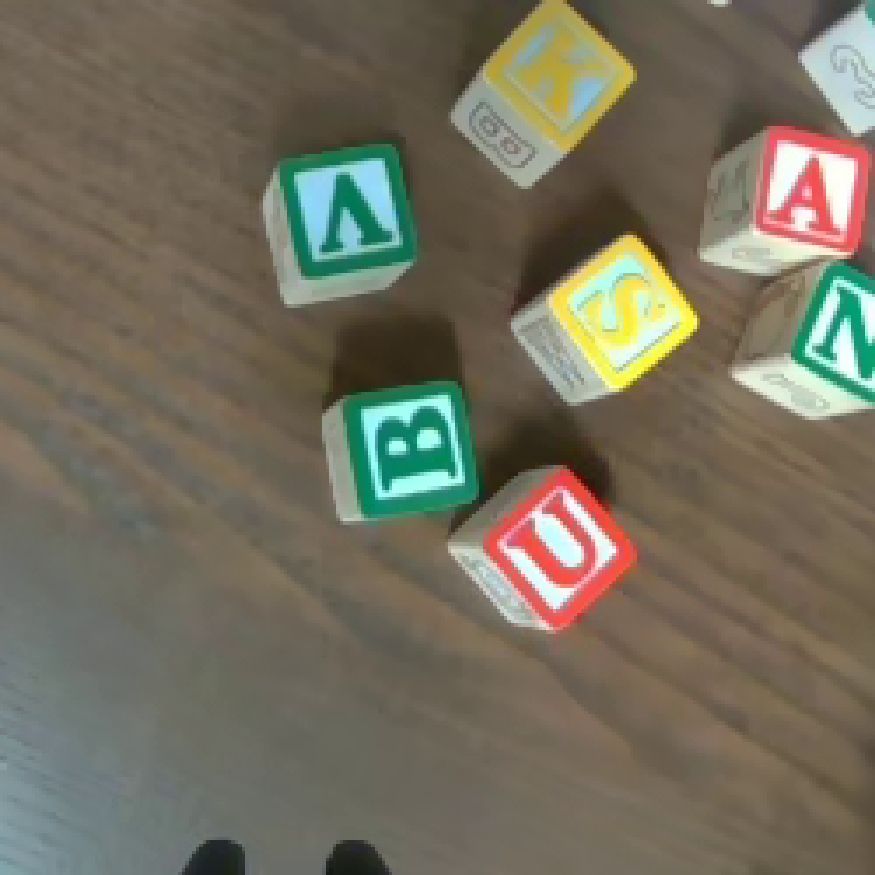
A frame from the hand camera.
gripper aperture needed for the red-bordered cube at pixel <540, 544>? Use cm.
3.5 cm.
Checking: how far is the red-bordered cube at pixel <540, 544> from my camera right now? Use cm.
27.9 cm.
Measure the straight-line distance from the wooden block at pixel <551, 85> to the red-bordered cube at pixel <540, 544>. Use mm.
115 mm.
